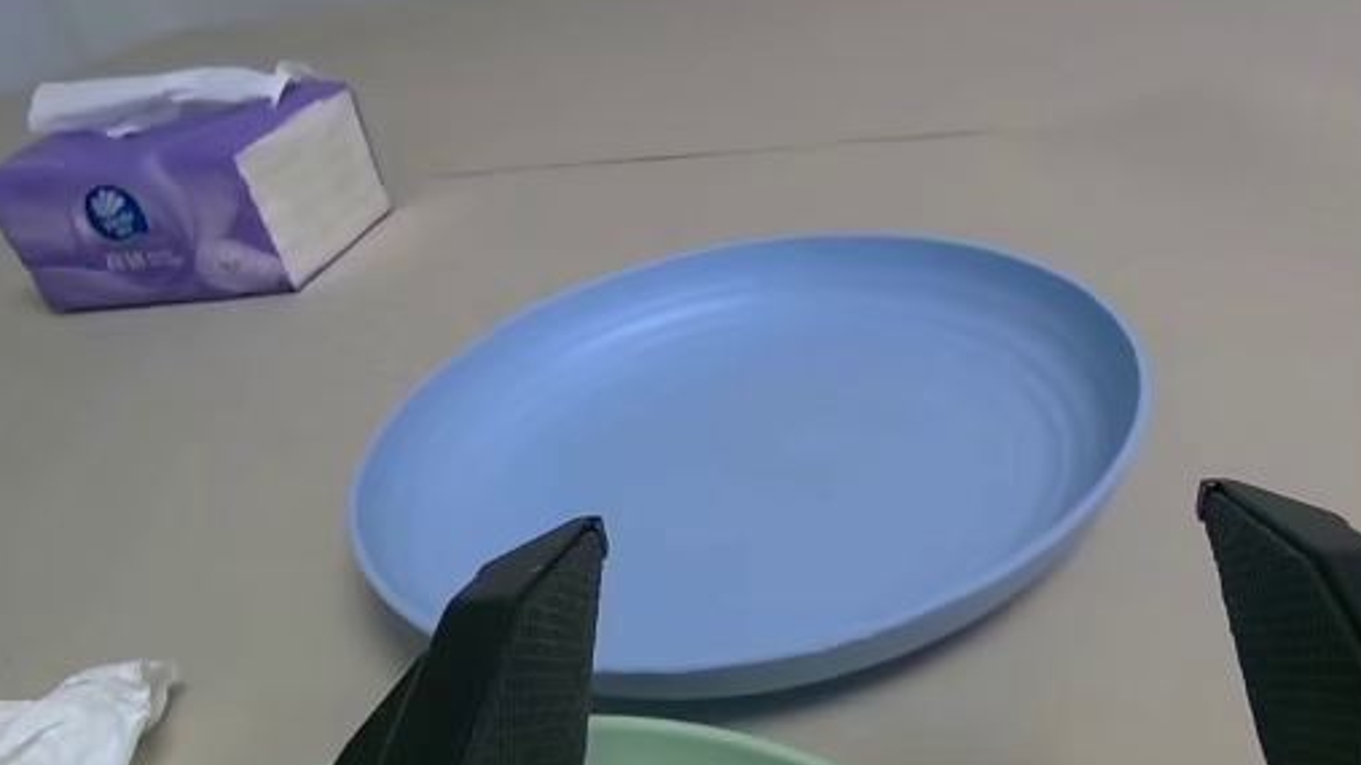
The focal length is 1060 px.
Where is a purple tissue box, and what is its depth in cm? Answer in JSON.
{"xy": [237, 202], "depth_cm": 41.3}
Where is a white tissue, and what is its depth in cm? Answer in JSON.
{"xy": [52, 755], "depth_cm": 21.3}
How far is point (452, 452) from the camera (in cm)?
27.9
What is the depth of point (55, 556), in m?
0.290
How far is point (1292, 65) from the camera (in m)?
0.506
